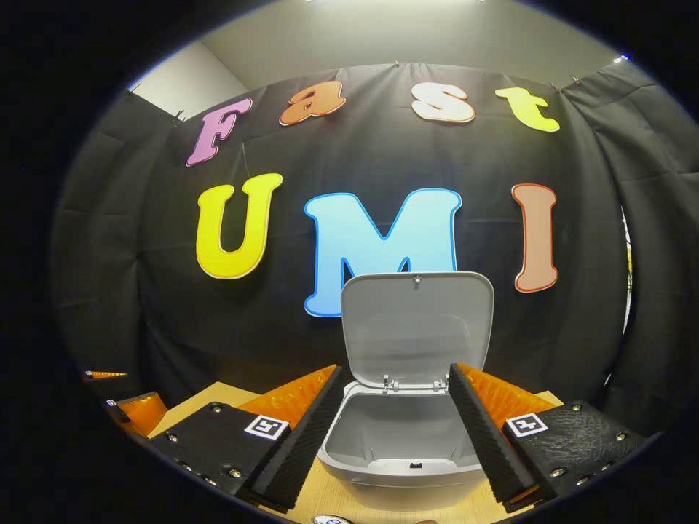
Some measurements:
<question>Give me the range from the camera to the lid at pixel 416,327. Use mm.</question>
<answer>About 227 mm.</answer>
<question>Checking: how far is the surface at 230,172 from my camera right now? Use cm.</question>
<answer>That's 53.9 cm.</answer>
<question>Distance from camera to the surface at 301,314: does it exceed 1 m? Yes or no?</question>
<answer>no</answer>
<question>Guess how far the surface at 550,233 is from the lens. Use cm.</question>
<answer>I'd say 39.4 cm.</answer>
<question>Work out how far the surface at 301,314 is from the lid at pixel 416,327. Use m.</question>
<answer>Roughly 0.309 m in a straight line.</answer>
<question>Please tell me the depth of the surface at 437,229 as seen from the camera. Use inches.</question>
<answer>About 16.3 in.</answer>
